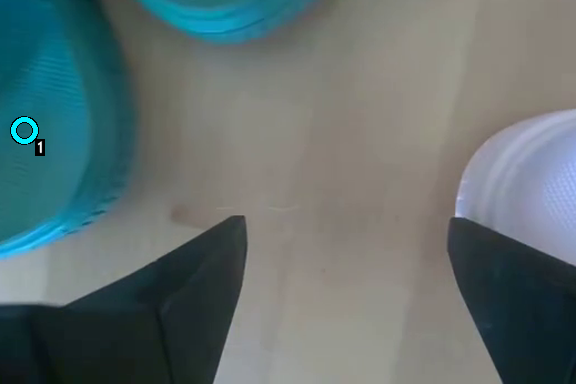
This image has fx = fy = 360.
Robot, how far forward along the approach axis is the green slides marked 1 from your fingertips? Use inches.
approx. 0.7 in
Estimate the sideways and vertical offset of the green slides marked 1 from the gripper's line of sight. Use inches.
4.0 in to the left, then 1.2 in up
